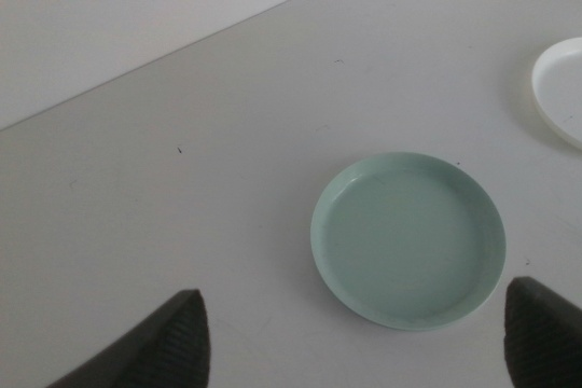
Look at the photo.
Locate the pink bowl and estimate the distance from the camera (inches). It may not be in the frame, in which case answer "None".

None

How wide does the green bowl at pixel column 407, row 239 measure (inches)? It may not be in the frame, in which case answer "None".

7.4

